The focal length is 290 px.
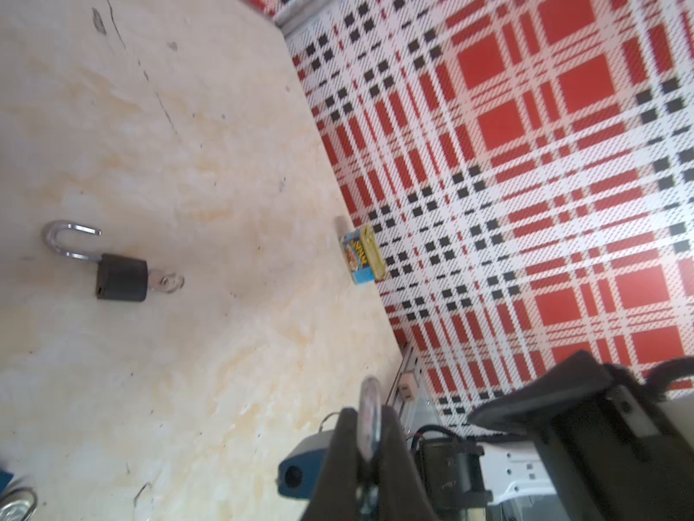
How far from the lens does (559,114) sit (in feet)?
1.637

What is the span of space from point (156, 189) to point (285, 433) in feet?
0.874

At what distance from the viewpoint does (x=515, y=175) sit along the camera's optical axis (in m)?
0.549

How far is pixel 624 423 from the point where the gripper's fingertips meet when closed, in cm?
15.8

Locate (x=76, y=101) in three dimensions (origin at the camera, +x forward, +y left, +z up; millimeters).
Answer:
(248, 216, 119)

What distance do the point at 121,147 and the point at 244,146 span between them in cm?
15.9

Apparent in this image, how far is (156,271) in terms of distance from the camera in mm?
263

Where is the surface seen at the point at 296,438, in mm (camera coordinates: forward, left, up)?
(342, 56, -190)

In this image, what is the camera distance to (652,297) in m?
0.510

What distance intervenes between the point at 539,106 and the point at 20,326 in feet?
2.293

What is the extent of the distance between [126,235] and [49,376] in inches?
4.08

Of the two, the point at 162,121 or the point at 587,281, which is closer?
the point at 162,121

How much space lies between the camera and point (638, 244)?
1.637 ft

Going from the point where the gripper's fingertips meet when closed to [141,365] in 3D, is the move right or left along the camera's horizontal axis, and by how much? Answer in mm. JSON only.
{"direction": "left", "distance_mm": 162}

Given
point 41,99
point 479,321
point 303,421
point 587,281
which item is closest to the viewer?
point 41,99

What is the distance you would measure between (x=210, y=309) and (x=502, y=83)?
0.593 metres

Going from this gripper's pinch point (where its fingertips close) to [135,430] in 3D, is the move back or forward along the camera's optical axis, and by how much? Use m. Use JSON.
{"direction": "forward", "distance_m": 0.127}

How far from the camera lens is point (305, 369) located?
1.265 ft

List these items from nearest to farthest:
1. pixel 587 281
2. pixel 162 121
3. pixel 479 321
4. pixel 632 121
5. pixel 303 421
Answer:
pixel 162 121
pixel 303 421
pixel 632 121
pixel 587 281
pixel 479 321

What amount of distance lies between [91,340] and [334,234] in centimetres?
38.3

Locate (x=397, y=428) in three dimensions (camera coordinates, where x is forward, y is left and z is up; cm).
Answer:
(8.1, -1.4, -4.4)

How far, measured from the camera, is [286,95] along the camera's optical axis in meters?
0.539

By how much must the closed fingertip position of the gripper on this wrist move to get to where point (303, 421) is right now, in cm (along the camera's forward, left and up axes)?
(26.3, 5.6, -13.0)

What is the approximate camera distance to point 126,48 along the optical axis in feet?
0.982

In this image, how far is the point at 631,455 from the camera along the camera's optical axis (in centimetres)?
14.3

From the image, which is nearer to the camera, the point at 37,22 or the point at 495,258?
the point at 37,22

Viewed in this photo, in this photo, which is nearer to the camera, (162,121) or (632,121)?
(162,121)
